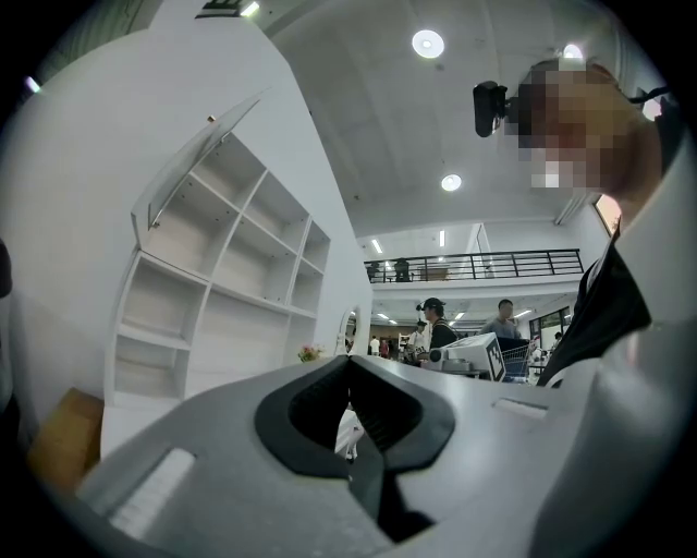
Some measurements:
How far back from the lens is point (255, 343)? approximately 0.9 metres
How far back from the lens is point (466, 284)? approximately 3.9 metres
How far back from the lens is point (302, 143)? approximately 1.3 metres
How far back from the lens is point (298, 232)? approximately 1.0 metres
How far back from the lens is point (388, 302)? approximately 5.1 metres
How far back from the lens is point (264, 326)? approximately 1.0 metres
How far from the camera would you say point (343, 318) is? approximately 1.9 metres
